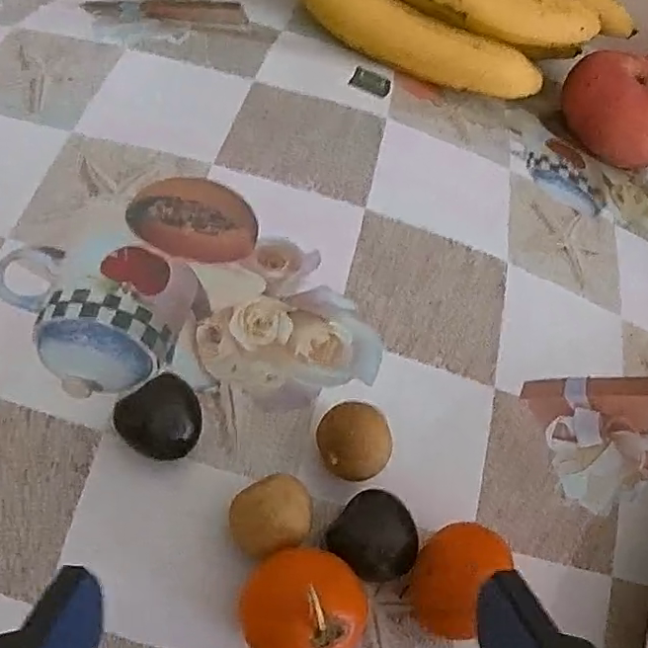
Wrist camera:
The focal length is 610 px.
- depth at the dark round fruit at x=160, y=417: 180 millimetres
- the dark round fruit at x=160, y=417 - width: 26 millimetres
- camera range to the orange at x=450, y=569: 170 millimetres
